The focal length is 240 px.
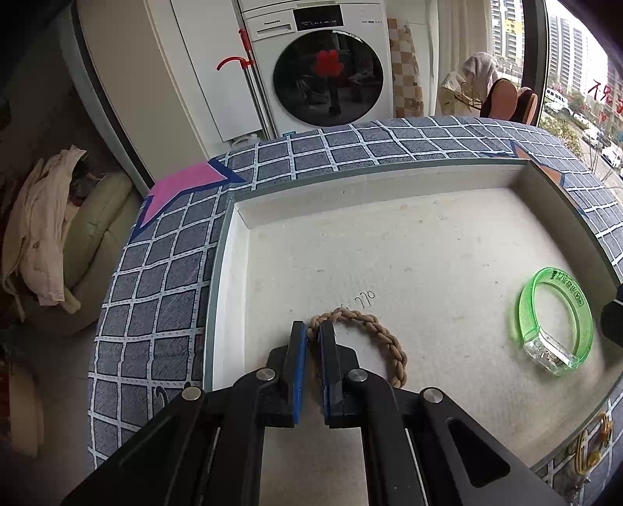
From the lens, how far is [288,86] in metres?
0.824

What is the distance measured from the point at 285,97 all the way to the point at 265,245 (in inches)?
39.58

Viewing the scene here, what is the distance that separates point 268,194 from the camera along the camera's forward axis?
172 millimetres

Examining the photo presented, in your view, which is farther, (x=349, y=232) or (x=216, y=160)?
(x=216, y=160)

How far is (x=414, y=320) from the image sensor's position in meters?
0.127

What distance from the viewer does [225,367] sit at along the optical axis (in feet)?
0.367

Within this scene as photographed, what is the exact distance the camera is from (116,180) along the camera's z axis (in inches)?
25.85

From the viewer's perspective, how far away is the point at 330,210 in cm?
18.7

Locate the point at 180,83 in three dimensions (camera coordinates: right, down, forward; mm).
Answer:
(-453, -621, 545)

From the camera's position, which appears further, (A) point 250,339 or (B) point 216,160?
(B) point 216,160

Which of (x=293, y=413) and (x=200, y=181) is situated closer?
(x=293, y=413)

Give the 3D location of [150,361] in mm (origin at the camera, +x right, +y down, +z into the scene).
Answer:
(-126, 73, 143)

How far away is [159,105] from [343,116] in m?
0.805

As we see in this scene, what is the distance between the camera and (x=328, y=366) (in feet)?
0.279

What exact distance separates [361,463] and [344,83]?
118.4 centimetres

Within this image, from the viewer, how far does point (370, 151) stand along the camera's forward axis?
0.241 meters

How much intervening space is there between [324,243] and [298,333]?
0.259 ft

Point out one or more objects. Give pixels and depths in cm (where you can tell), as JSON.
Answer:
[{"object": "shallow white tray", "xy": [233, 248], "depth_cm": 15.9}, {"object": "braided rope bracelet", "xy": [373, 331]}]
